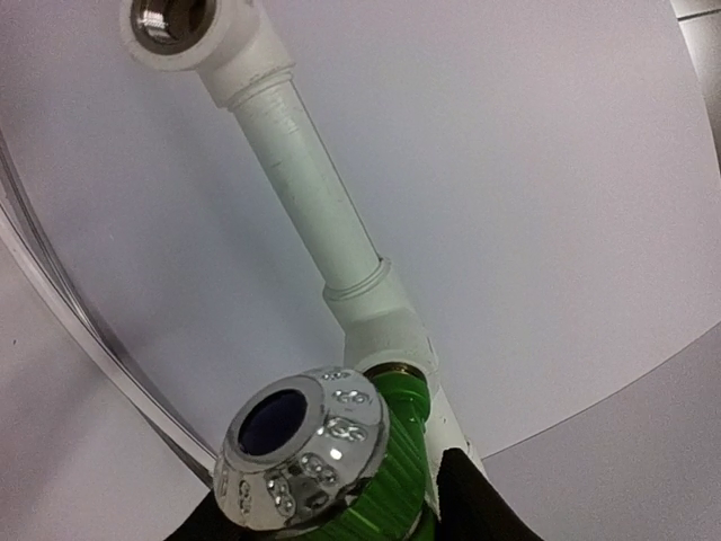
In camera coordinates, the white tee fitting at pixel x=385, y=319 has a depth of 15.3 cm.
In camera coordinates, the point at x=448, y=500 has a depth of 8.1 cm.
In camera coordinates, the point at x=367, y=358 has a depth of 14.2 cm.
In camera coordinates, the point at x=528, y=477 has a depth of 46.8 cm.
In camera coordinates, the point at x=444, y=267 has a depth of 44.0 cm.
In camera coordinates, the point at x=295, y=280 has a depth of 44.5 cm.
